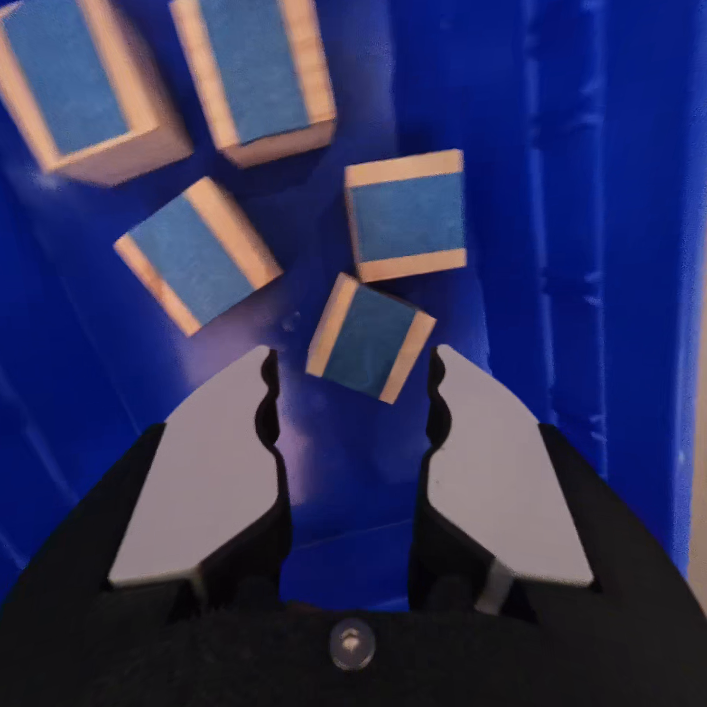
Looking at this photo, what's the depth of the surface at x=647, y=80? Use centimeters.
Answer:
8.5 cm
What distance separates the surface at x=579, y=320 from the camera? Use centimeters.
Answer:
12.1 cm
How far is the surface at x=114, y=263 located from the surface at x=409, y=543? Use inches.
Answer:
7.9 in
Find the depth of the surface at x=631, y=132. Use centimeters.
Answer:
9.1 cm
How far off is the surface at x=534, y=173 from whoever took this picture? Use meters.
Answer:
0.126 m
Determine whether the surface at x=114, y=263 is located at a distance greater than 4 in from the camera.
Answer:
yes
